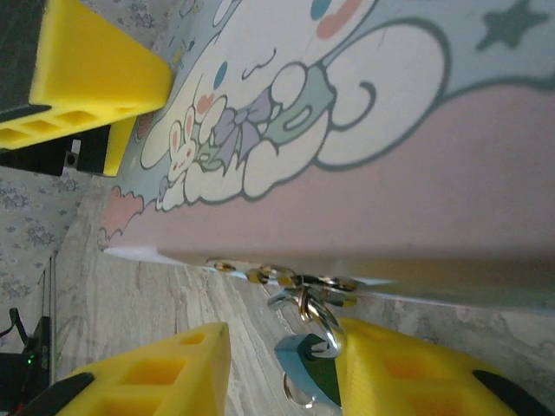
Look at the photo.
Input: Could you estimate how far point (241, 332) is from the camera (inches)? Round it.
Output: 6
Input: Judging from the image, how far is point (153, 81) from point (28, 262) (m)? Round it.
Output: 0.72
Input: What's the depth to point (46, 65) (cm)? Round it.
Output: 9
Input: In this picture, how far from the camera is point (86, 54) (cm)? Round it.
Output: 10
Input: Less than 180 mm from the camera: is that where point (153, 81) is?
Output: Yes
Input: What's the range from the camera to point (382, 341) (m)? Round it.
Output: 0.08
